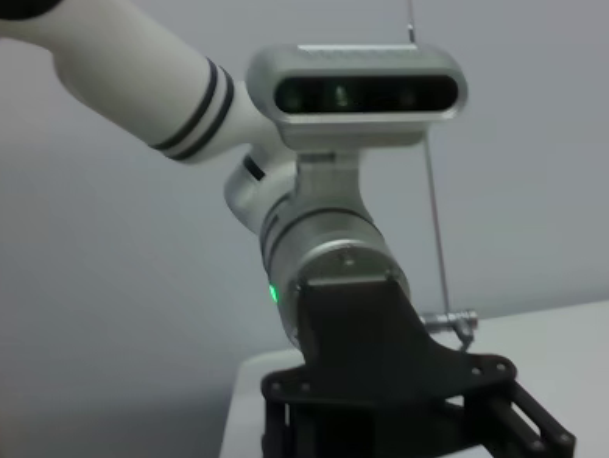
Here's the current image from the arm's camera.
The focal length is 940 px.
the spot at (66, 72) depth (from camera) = 19.7 inches
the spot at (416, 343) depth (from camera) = 16.1 inches
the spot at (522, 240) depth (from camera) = 33.7 inches
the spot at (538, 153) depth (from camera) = 33.0 inches
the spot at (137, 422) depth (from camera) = 35.1 inches
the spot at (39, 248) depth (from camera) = 33.7 inches
